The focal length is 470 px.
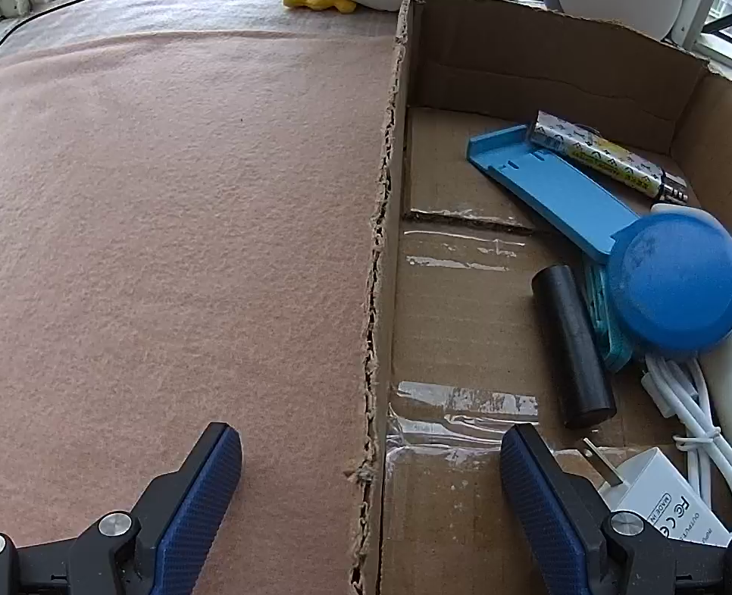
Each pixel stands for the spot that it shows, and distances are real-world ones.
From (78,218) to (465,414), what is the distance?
173 mm

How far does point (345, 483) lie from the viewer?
0.12m

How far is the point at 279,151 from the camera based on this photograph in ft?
0.65

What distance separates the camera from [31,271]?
0.16m

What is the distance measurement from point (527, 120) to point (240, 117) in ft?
0.47

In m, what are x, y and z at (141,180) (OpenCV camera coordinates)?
(-0.100, -0.052, 0.186)

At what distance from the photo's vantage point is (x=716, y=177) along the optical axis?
179 millimetres

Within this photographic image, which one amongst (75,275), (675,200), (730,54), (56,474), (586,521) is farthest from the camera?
(730,54)

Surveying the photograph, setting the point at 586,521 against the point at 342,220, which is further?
the point at 342,220

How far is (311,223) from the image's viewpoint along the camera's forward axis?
0.17 m

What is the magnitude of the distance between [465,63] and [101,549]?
22.5cm

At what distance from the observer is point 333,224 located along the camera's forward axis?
175 mm

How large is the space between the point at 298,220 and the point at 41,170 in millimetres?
145

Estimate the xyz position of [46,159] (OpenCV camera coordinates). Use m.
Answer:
(-0.167, -0.073, 0.195)

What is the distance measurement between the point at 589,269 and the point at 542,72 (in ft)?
0.35

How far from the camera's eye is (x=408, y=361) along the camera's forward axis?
0.14 meters

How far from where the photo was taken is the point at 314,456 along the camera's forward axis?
0.13m

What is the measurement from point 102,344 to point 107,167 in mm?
98

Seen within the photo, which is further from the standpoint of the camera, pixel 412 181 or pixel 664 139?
pixel 664 139

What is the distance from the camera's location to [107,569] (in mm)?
61

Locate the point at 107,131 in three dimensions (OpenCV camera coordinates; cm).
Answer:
(-13.6, -8.7, 20.7)

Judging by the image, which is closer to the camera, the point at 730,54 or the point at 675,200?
the point at 675,200

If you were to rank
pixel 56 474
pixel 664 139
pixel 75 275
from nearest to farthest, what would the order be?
pixel 56 474 → pixel 75 275 → pixel 664 139
